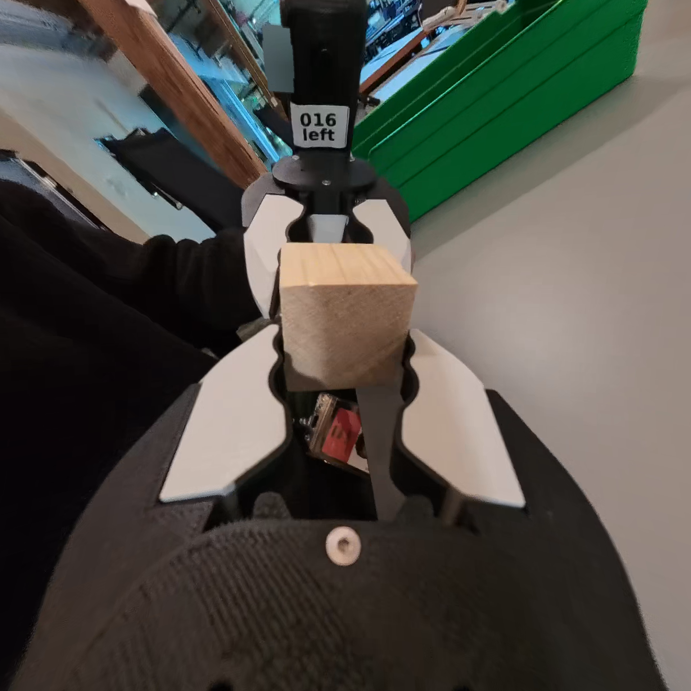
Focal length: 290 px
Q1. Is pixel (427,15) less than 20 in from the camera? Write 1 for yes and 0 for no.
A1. 0

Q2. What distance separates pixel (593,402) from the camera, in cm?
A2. I'd estimate 15 cm.

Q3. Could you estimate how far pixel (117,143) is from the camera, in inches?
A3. 31 in from the camera.

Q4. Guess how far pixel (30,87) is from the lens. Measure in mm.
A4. Estimated at 3055 mm.

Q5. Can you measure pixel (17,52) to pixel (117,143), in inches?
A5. It comes to 179 in.

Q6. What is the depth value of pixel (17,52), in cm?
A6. The depth is 313 cm.

